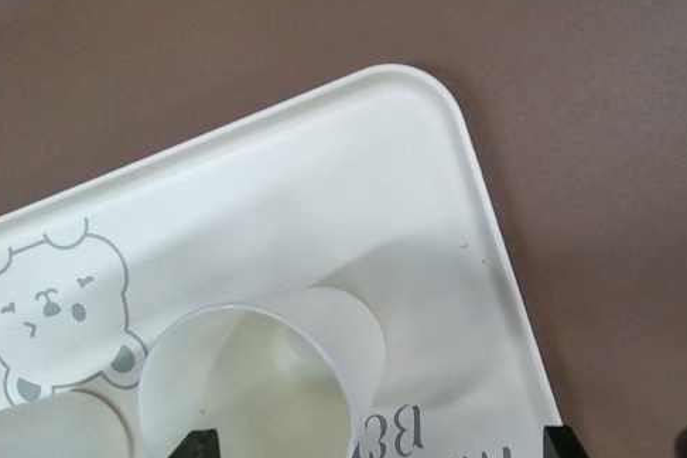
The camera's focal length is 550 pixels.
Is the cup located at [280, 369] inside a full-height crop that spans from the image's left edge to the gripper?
Yes
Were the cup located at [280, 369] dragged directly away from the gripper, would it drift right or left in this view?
Left
